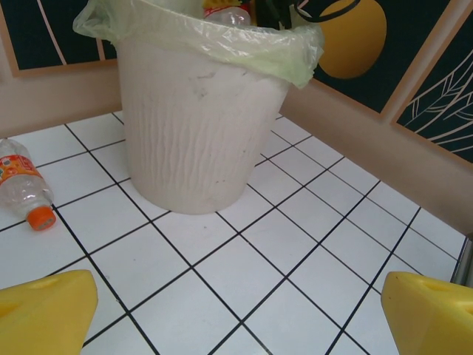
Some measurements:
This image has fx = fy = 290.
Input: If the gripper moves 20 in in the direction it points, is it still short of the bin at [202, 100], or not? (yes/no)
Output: no
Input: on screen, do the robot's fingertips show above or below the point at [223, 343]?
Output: above
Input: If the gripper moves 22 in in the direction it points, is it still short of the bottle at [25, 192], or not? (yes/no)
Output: no
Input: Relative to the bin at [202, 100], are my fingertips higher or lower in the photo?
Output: lower
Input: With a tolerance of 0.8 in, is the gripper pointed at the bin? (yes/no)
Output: no
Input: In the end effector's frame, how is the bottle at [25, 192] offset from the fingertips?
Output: left 11 in, down 5 in and forward 11 in
